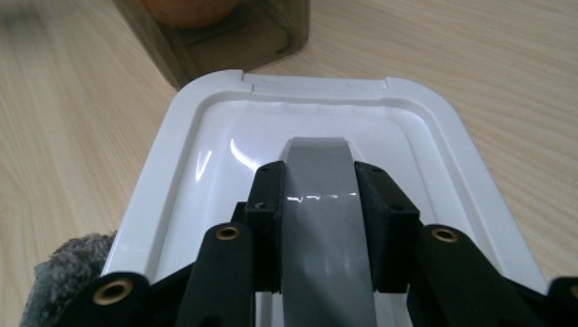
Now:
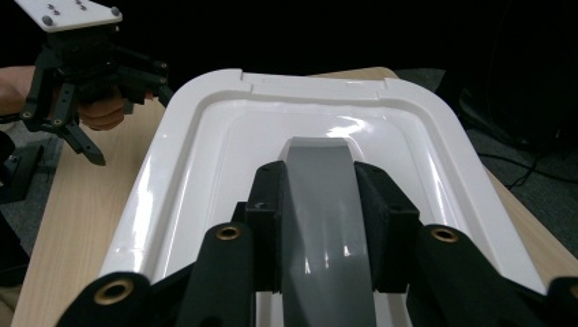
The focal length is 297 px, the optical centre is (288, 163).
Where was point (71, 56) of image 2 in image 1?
out of view
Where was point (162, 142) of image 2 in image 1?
moved
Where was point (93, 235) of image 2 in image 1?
out of view
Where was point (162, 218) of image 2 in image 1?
moved
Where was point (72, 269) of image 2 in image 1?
out of view
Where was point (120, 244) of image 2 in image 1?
moved
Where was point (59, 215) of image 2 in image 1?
out of view
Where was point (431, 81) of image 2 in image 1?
out of view
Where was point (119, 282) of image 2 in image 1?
on the gripper
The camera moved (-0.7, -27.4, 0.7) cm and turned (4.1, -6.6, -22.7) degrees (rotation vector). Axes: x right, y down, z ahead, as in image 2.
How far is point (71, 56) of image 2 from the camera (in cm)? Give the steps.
Same point in image 1: out of view, so can't triangulate
Depth by eye ~ 27.2 cm
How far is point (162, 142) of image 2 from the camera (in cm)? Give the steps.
Same point in image 1: it moved, so can't triangulate
Depth by eye ~ 14.2 cm
